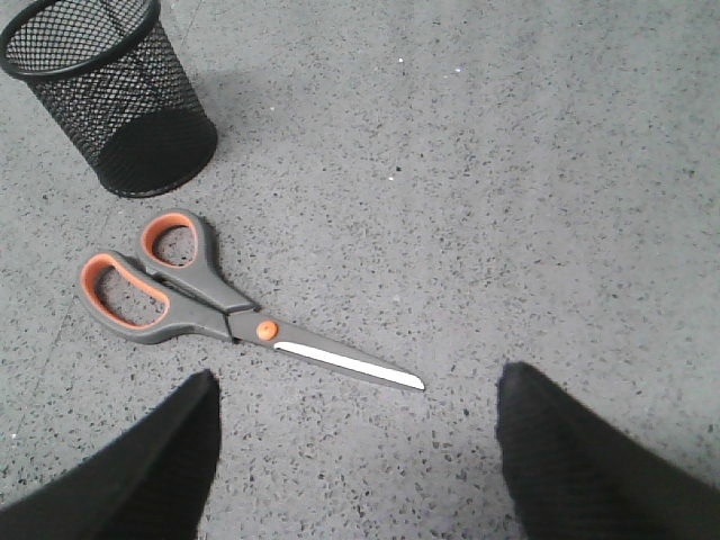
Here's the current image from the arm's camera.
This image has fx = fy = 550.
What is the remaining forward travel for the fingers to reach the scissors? 15.8 centimeters.
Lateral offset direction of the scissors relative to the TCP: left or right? Left.
